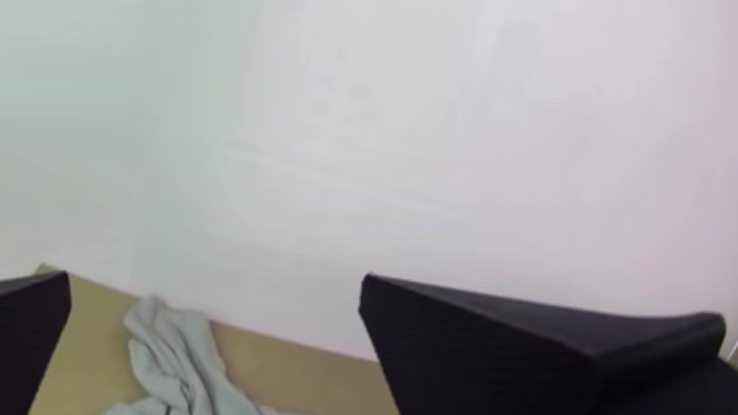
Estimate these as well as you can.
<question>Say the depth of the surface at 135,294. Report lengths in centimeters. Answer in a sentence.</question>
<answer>From the viewpoint of this photo, the surface at 135,294 is 58.0 cm away.</answer>
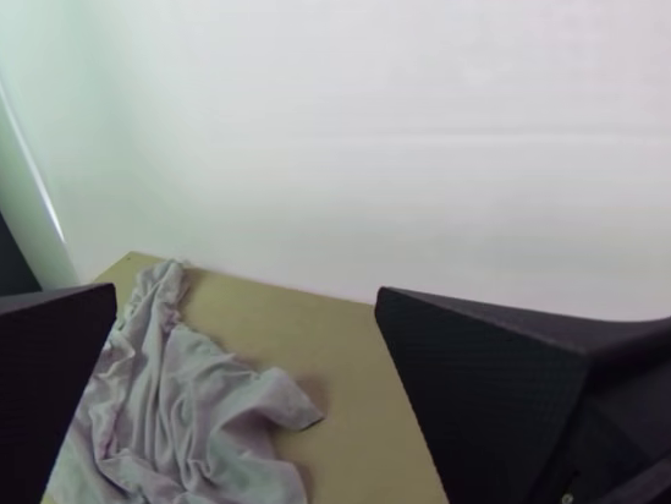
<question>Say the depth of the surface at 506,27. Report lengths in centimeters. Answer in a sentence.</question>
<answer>From the viewpoint of this photo, the surface at 506,27 is 34.3 cm away.</answer>
